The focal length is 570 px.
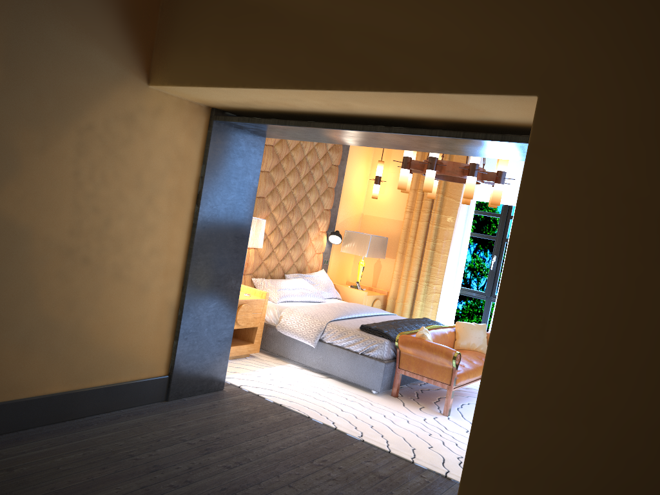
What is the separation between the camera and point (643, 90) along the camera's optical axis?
209cm

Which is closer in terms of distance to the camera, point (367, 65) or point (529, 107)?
point (529, 107)

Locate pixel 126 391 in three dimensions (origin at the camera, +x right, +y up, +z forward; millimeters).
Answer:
(-1415, -919, 3977)

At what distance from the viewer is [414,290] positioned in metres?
7.65

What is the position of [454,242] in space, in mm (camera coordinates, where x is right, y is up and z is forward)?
(1609, 226, 7370)

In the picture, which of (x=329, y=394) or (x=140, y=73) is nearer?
(x=140, y=73)

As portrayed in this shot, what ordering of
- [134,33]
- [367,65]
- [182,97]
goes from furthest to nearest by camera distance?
[182,97], [134,33], [367,65]

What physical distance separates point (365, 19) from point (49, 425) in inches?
119

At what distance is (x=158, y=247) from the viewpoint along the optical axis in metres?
4.00

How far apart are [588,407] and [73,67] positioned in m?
3.15

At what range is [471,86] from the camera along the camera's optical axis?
246 cm

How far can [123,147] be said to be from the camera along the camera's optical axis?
11.9ft

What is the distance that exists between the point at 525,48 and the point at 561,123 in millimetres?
357

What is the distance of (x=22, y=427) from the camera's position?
3402 mm

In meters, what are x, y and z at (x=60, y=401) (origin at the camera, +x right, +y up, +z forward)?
(-1.69, -0.89, 3.58)

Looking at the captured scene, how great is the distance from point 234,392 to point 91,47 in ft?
9.22

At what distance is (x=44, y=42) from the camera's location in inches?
122

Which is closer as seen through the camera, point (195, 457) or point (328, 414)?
point (195, 457)

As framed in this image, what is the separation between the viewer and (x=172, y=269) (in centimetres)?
413

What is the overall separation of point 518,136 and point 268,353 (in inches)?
157

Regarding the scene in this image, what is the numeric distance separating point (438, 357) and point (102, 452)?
292 centimetres

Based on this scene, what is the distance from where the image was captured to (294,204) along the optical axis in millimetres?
6912

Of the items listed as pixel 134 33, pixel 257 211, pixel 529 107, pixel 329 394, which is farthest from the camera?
pixel 257 211
